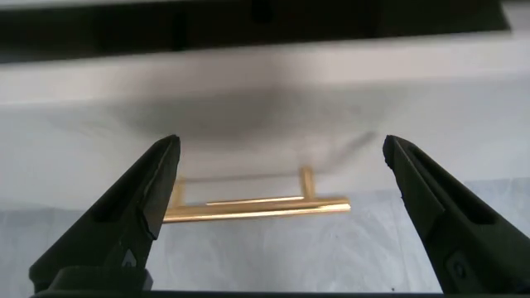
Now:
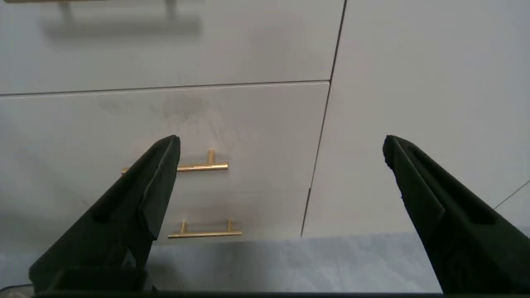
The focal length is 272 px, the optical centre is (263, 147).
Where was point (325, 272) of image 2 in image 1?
[378, 230]
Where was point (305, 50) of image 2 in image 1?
out of view
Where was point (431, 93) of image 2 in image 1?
out of view
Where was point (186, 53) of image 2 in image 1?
out of view
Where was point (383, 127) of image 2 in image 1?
out of view
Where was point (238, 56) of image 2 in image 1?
out of view
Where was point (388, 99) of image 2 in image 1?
out of view
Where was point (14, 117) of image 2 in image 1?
out of view
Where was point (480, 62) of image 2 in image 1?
out of view
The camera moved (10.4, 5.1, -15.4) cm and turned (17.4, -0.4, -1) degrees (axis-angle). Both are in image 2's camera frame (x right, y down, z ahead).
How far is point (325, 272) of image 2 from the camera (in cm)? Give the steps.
Same point in image 1: (378, 230)
Lens distortion: small
With the camera's turn undone = (378, 230) rotated by (-17.4, 0.4, 1) degrees = (396, 336)
Parallax in x = 396 - 325 = 71 px
Pixels from centre = 396 - 263 = 133 px
Depth = (focal length * move right - pixels from centre * move ahead) / parallax = (272 * 10.4 - 133 * (-15.4)) / 71 = (2828.8 - (-2048.2)) / 71 = 4877 / 71 = 68.7 cm
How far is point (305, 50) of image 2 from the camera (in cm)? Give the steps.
Same point in image 1: out of view, so can't triangulate
Depth by eye: about 31.0 cm
